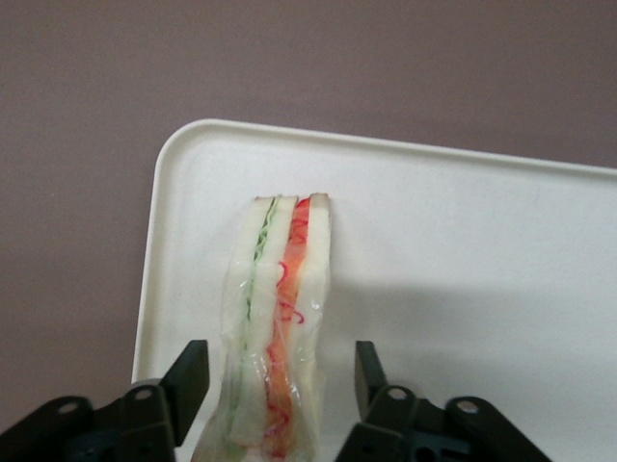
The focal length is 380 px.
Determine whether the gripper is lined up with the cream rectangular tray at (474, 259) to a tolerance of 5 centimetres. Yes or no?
no
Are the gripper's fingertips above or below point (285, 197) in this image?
below
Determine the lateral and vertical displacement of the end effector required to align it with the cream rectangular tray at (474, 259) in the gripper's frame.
right: 11.5 centimetres / up: 2.6 centimetres
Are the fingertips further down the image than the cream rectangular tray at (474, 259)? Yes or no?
yes
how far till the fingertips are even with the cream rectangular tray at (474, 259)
about 7.3 centimetres
